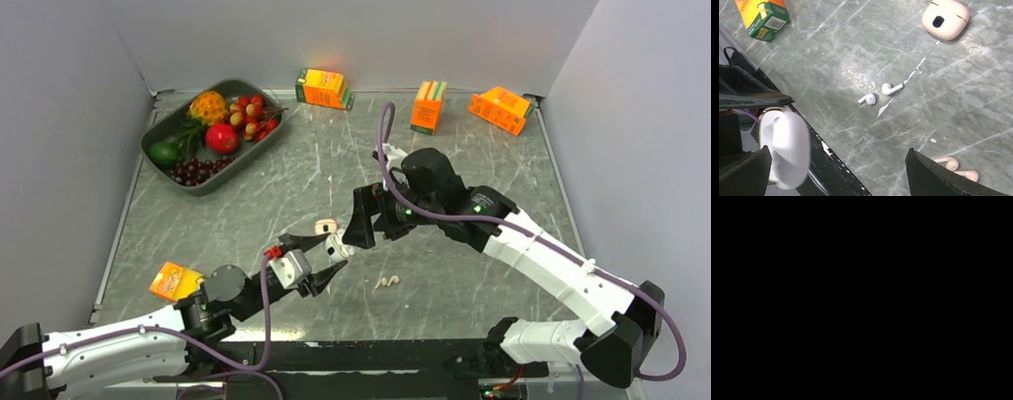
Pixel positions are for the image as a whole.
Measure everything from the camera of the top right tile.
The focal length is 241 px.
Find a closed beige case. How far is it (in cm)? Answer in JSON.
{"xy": [945, 17], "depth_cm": 29.3}
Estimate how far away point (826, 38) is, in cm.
41.6
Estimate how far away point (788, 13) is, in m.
0.456
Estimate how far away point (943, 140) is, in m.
0.328
